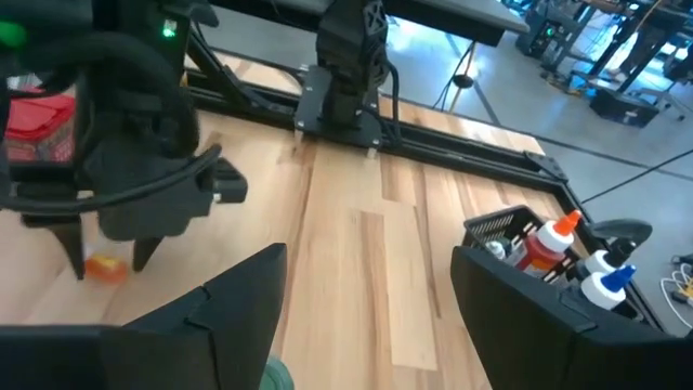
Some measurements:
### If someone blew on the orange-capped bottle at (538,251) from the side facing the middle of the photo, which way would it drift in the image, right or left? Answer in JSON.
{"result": "right"}

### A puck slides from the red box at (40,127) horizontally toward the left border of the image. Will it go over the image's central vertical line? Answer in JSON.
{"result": "no"}

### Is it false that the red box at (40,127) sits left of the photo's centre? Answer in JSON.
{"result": "no"}

